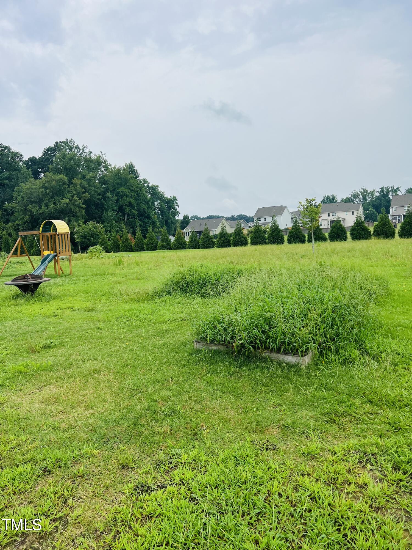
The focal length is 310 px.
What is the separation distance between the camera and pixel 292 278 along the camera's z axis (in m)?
5.78

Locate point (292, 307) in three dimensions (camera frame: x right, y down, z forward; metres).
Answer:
(1.20, 0.45, 4.27)

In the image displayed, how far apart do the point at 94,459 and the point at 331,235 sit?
28296mm

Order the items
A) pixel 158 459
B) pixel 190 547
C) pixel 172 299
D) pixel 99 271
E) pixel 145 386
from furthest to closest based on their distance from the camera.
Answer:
pixel 99 271 → pixel 172 299 → pixel 145 386 → pixel 158 459 → pixel 190 547

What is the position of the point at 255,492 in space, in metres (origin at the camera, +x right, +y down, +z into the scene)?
(0.30, 1.31, 1.86)

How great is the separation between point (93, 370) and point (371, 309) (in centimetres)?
447

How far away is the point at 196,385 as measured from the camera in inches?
129

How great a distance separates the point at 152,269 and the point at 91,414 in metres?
10.4

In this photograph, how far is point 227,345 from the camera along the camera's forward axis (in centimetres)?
409

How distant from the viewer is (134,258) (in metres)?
18.1

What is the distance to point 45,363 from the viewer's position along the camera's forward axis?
396cm

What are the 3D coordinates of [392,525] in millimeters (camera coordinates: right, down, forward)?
(979, 1315, 1620)

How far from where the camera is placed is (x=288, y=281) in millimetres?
5516

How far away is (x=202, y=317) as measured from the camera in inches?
182

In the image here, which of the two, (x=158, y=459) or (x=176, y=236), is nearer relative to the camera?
(x=158, y=459)

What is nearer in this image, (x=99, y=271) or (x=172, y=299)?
(x=172, y=299)

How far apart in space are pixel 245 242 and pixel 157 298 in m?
24.5

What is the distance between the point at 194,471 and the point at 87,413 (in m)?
1.29

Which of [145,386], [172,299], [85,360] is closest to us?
[145,386]

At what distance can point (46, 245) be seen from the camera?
64.1 ft

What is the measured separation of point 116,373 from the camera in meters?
3.66

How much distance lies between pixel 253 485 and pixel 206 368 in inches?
71.4
